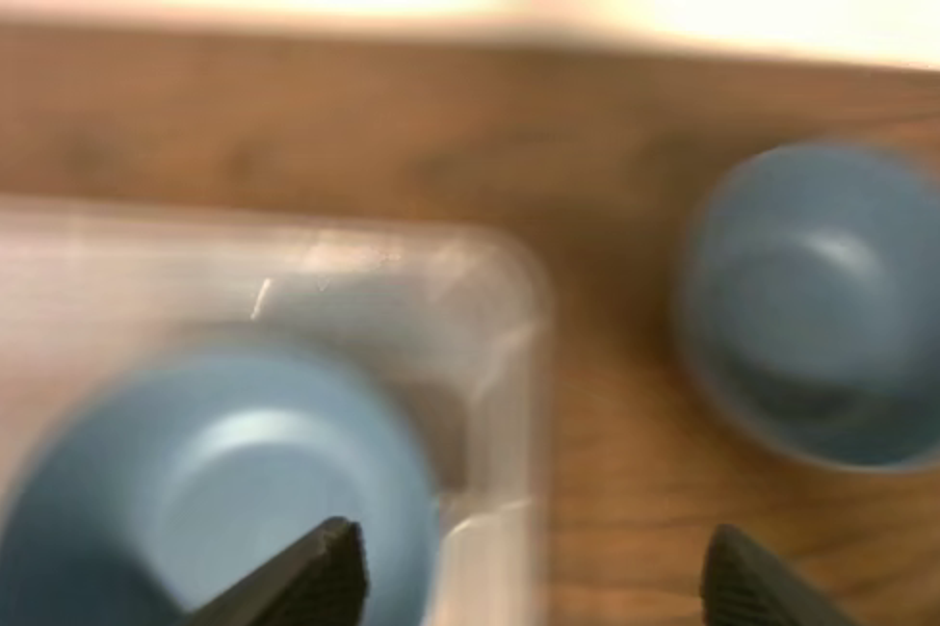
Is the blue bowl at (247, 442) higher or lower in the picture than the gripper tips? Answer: higher
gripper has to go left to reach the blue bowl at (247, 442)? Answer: yes
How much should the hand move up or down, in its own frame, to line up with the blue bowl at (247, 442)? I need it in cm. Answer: down: 10.7
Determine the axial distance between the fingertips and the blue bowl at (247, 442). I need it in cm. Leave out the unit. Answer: 19.7
